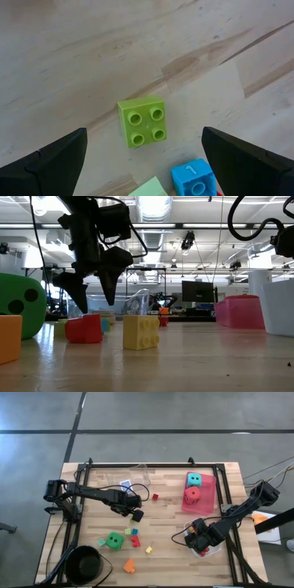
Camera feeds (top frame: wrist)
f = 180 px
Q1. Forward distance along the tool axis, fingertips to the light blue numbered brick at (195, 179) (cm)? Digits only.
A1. 2.8

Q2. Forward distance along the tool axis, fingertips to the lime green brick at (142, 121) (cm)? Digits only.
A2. 2.1

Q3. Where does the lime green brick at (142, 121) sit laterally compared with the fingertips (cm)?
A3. 0.1 to the left

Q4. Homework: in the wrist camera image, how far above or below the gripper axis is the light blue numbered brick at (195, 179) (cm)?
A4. 6.0 down

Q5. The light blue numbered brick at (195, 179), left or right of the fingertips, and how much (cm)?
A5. 4.7 to the right

